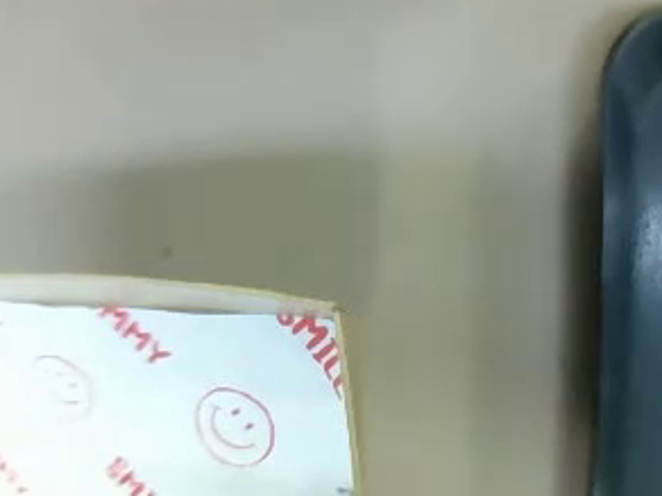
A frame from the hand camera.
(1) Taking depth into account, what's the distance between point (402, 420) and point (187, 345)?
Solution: About 6.0 inches, straight-line.
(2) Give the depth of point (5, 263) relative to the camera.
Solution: 11.6 inches.
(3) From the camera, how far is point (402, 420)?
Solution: Approximately 11.4 inches.
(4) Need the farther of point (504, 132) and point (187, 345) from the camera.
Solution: Point (504, 132), it's more distant.
